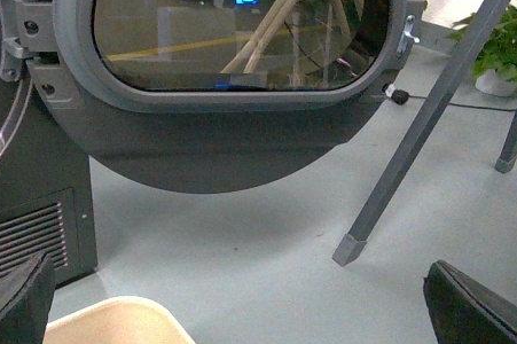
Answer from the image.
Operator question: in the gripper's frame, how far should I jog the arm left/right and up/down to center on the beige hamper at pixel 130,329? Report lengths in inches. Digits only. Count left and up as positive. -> (3.0, -11.5)
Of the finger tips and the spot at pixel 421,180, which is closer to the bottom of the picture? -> the finger tips
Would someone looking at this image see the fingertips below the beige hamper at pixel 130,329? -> no
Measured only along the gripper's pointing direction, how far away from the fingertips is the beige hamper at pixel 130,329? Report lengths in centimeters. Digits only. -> 25.2
